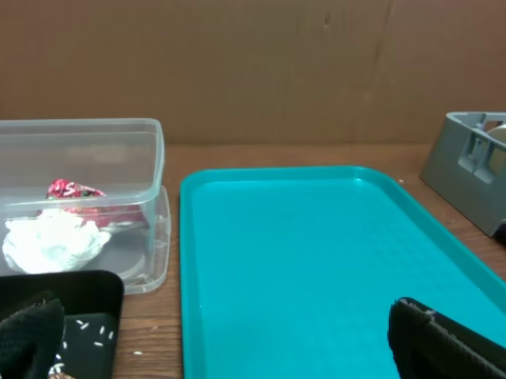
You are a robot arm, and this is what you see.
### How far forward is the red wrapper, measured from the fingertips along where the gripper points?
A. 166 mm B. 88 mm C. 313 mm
A. 166 mm

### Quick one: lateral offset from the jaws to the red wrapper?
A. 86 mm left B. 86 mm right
A. 86 mm left

